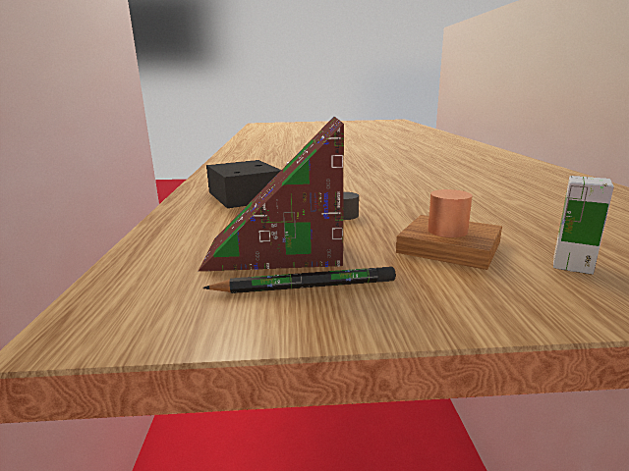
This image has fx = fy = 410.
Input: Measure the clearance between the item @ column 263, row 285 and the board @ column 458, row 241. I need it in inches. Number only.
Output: 1.7
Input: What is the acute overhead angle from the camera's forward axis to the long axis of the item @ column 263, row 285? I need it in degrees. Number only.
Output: 83
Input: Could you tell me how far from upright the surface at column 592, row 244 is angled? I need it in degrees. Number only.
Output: 0
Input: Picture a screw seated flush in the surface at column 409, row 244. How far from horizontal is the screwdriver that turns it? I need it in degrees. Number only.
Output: 0
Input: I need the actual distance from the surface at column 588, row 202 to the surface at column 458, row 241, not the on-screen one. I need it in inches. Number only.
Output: 3.3
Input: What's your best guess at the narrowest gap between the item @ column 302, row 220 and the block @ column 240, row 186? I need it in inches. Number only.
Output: 3.6
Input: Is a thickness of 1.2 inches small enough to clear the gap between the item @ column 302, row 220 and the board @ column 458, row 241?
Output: yep
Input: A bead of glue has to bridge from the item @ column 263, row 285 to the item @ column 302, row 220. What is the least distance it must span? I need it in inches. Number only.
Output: 0.9
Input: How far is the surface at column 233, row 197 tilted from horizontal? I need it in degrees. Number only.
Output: 90
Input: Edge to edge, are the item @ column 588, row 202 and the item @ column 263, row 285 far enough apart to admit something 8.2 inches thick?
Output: nope
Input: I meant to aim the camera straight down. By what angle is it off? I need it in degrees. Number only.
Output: 70
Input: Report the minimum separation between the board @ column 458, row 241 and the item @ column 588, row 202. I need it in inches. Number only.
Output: 1.5
